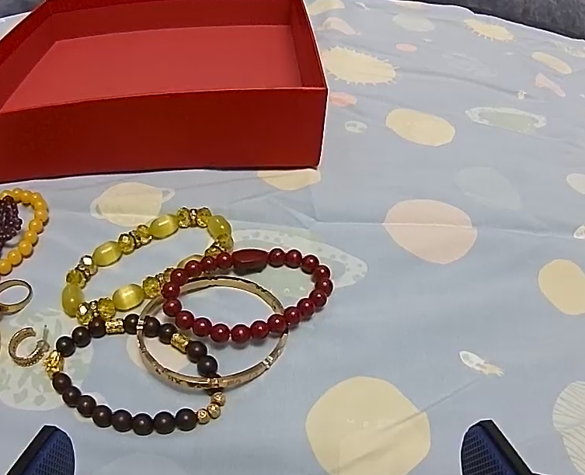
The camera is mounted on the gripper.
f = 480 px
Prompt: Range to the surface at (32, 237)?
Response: approx. 219 mm

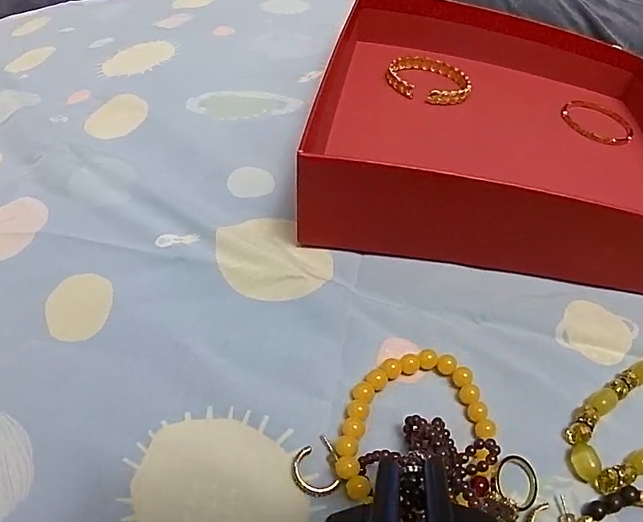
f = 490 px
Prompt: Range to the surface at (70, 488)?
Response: approx. 143 mm

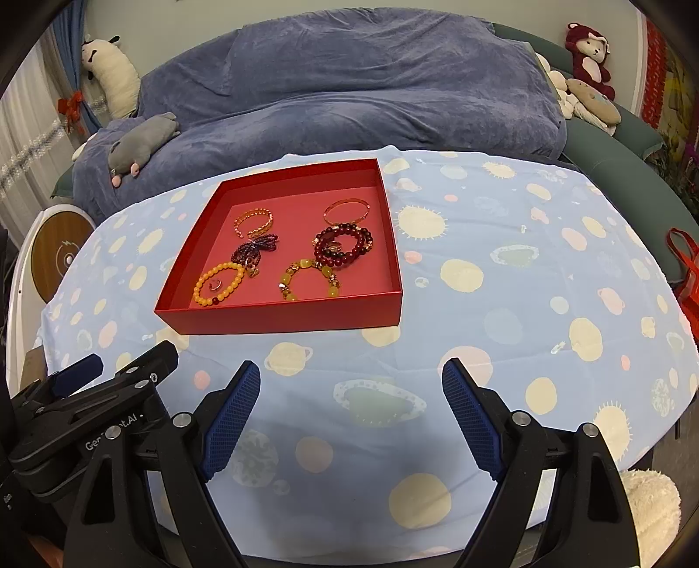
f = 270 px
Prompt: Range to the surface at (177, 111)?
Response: approx. 1005 mm

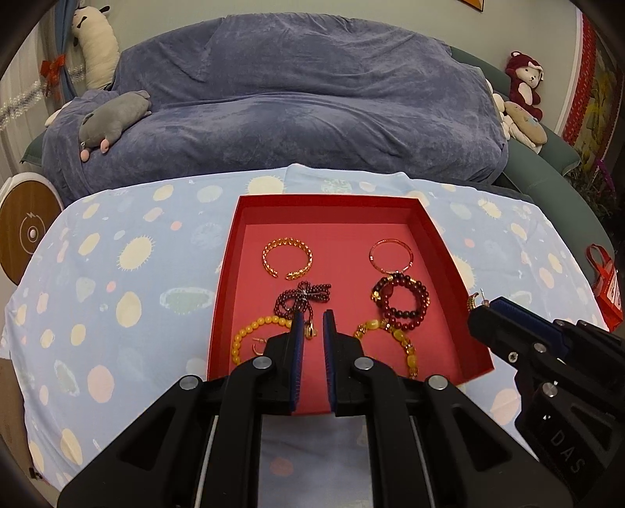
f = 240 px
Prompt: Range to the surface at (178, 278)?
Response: approx. 257 mm

